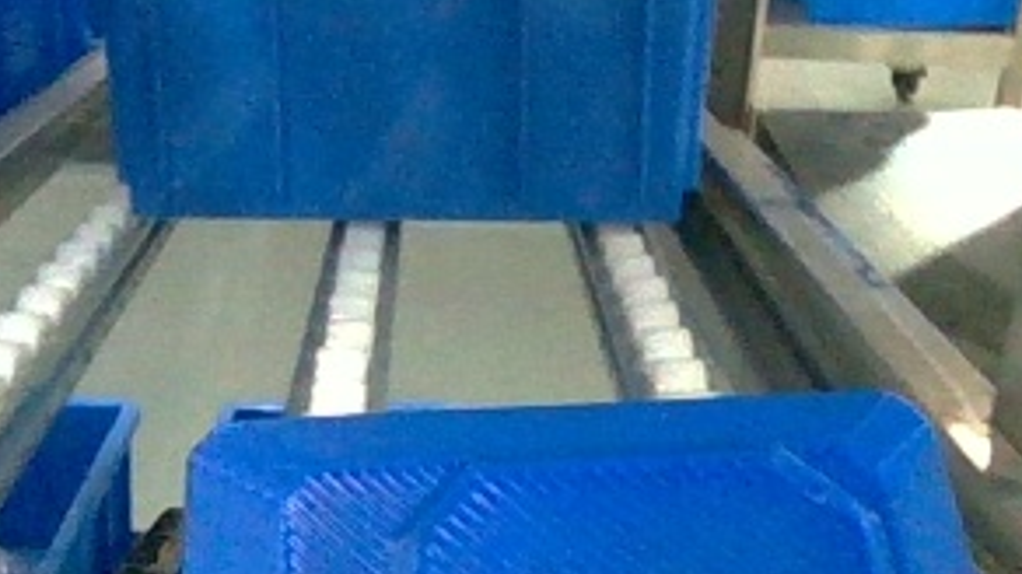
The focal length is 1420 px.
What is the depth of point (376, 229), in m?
0.81
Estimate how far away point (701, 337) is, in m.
0.68
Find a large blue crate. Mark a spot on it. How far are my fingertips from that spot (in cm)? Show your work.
Where the fingertips would meet: pixel (541, 563), depth ≈ 10.0 cm
Large blue crate: pixel (306, 71), depth ≈ 78.5 cm
Forward = object depth - fingertip depth = 78.5 - 10.0 = 68.5 cm
Right of the fingertips ≈ -7.0 cm
Down from the fingertips ≈ -11.8 cm
Total distance = √(forward² + right² + down²) = √(68.5² + (-7.0)² + (-11.8)²) = 69.9 cm
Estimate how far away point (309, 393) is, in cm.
58.3
